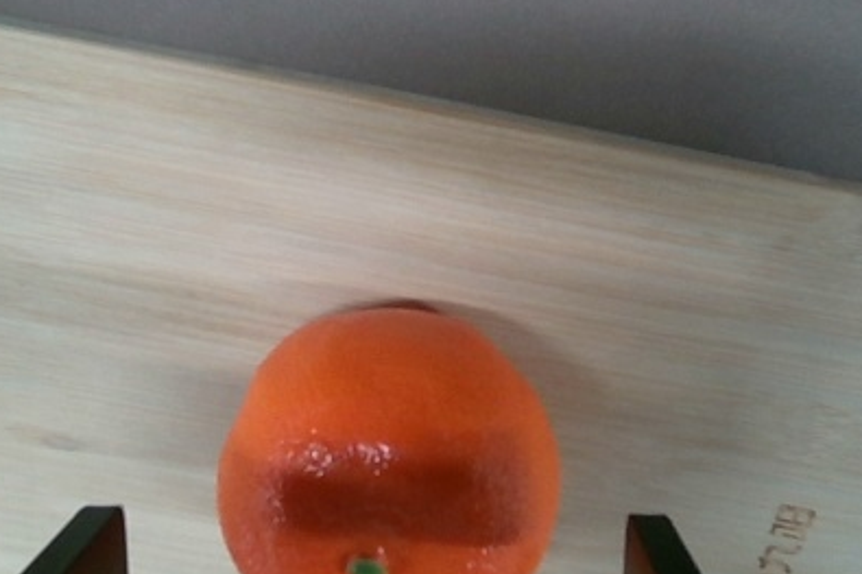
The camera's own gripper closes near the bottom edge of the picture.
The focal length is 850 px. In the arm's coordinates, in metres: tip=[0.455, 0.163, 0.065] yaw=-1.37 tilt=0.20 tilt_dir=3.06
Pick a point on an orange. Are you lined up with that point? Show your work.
Orange: at (391, 455)
Spot straight below the gripper: (378, 550)
Error right in the picture ~ 0.003 m
Error up in the picture ~ 0.019 m
Picture right, in the arm's axes = (cos(yaw), sin(yaw)) = (cos(-1.37), sin(-1.37)) = (0.199, -0.980)
Picture up, in the arm's axes = (-sin(yaw), cos(yaw)) = (0.980, 0.199)
Move = error right * picture right + error up * picture up = 0.003 * (0.199, -0.980) + 0.019 * (0.980, 0.199) = (0.019, 0.001) m
Goal = tip + move = (0.455, 0.163) + (0.019, 0.001) = (0.474, 0.164) m
Distance to move = sqrt(0.019**2 + 0.001**2) = 0.019 m
Lined up (within 0.02 m)? 0.019 < 0.02, so yes
